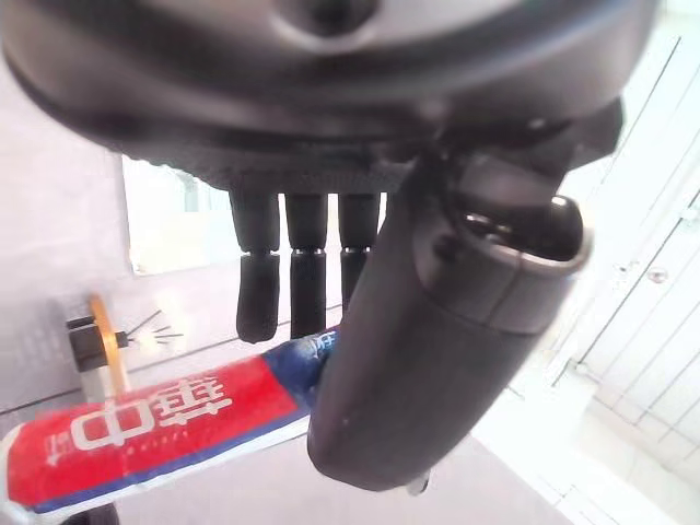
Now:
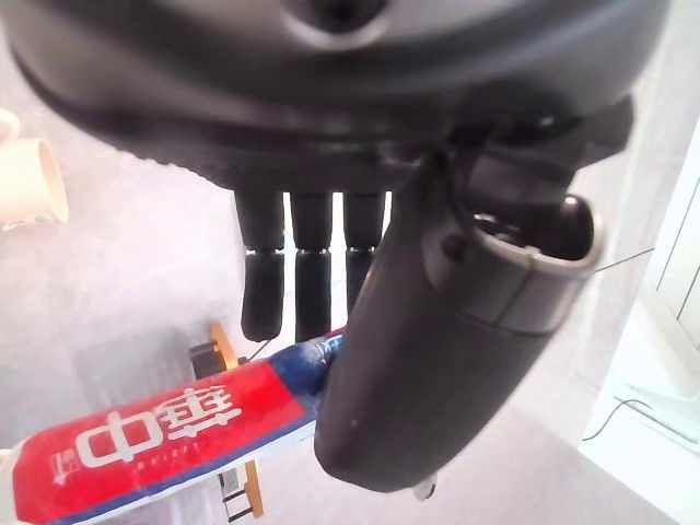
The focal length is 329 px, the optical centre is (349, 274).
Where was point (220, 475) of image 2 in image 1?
hidden
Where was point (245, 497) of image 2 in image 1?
hidden
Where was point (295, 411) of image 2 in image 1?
moved
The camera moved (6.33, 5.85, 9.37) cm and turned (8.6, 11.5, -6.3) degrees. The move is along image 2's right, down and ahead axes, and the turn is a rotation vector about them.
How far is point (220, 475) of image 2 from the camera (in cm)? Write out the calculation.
Match in image 1: hidden, so can't triangulate
Estimated depth: about 88.3 cm
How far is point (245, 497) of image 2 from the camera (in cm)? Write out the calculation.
Match in image 1: hidden, so can't triangulate
Estimated depth: about 85.5 cm
